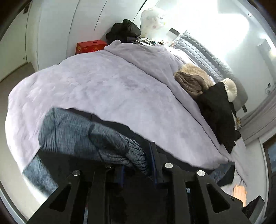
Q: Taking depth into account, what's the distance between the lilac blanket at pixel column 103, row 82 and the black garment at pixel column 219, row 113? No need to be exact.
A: Looks like 51 centimeters.
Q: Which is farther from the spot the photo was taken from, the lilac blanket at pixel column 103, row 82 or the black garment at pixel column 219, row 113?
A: Looks like the black garment.
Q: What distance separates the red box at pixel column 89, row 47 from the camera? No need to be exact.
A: About 96 centimeters.
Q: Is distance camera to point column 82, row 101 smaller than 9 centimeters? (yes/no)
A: No
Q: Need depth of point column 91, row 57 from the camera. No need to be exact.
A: Approximately 33 centimeters.
